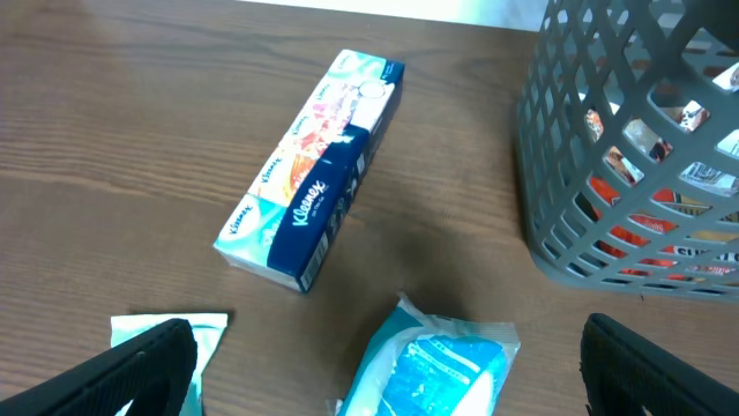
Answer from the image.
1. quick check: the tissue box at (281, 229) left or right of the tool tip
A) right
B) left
B
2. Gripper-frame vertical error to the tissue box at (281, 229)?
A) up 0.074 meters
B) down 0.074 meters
B
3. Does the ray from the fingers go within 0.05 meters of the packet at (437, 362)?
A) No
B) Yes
A
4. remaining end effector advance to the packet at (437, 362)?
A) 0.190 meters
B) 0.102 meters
B
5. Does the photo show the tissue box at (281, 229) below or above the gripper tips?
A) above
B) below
A
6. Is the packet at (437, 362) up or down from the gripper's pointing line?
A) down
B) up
A
